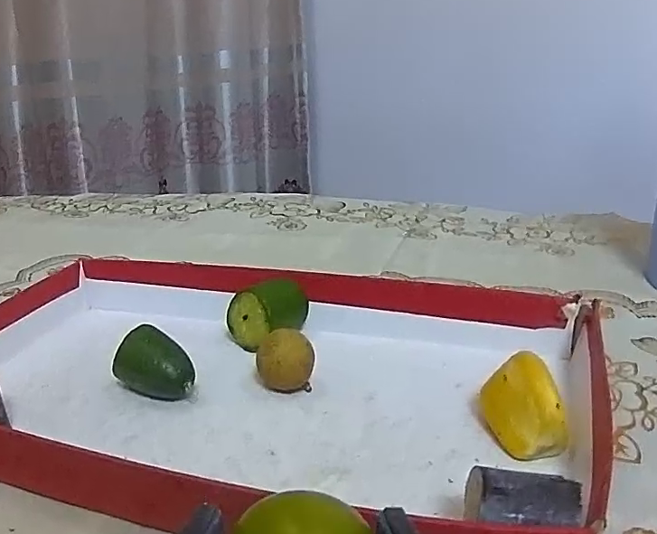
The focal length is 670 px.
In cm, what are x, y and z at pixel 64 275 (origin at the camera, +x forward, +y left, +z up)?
(41.0, 16.9, -0.2)

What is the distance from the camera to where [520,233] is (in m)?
0.597

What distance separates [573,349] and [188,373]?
0.203m

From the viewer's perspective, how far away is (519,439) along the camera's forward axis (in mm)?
265

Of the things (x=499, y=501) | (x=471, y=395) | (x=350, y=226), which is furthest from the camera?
(x=350, y=226)

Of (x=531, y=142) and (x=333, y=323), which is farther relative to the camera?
(x=531, y=142)

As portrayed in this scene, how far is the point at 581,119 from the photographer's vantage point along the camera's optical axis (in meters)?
1.152

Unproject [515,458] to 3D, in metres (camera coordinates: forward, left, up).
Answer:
(0.267, -0.079, -0.078)

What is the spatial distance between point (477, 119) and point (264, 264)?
864mm

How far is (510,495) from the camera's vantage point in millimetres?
194

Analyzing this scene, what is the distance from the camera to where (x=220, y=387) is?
329mm

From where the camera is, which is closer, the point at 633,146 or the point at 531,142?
the point at 633,146

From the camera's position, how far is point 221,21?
4.295 feet

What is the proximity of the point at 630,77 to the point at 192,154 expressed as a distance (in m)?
0.852

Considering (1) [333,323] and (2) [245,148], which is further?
(2) [245,148]

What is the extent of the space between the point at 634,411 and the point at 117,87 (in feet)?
3.501

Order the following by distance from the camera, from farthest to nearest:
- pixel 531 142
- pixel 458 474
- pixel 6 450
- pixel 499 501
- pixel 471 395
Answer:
pixel 531 142, pixel 471 395, pixel 458 474, pixel 6 450, pixel 499 501

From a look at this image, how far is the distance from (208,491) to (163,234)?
422 mm

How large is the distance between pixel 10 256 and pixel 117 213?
141 millimetres

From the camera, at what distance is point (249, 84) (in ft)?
4.600

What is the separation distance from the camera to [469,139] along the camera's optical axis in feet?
4.205

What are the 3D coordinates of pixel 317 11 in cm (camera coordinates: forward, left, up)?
(138.3, 1.9, 55.4)

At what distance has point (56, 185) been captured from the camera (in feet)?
3.677
